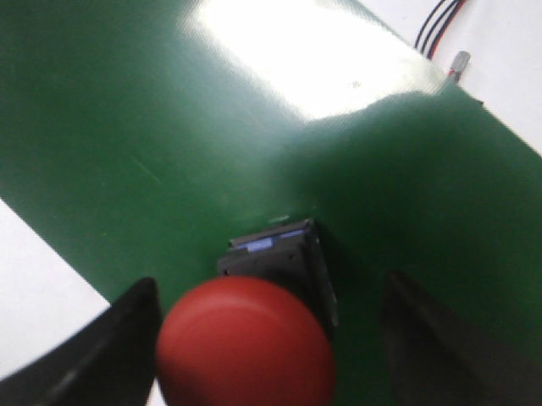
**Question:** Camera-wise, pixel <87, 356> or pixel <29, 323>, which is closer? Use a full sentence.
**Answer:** Of pixel <29, 323> and pixel <87, 356>, the one nearer the lens is pixel <87, 356>.

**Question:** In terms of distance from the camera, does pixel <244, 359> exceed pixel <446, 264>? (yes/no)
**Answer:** no

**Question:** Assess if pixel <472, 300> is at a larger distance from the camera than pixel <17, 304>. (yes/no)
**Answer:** no

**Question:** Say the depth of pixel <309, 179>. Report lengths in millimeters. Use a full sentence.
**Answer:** The z-distance from the camera to pixel <309, 179> is 151 mm.

